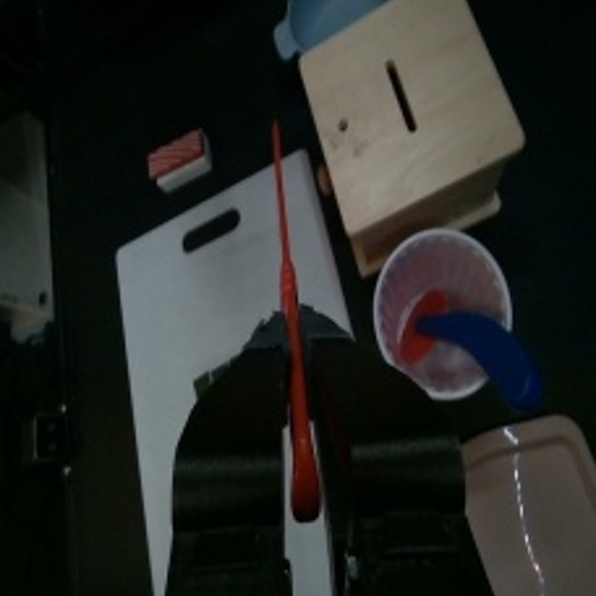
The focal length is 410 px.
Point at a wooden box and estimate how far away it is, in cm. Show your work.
Location: (416, 124)
Edges: (324, 156), (499, 81)
Span in the image = √((499 - 324)² + (156 - 81)²) = 190 px
Physical span ≈ 16.4 cm
Distance from the camera = focal length · physical span / span in the image = 410 · 16.4 / 190 = 35.4 cm
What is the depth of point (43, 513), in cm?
47.5
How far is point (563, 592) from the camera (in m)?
0.33
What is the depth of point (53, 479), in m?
0.48
